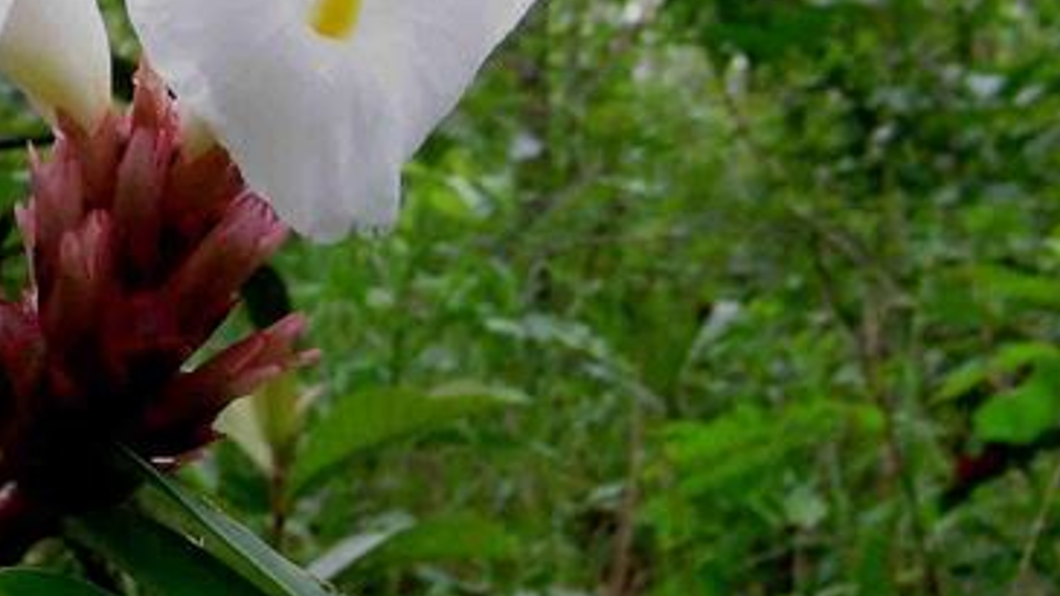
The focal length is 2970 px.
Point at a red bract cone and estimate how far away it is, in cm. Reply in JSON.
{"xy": [114, 298], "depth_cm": 46.9}
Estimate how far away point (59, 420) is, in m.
0.46
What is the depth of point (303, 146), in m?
0.46
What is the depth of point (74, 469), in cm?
46.4
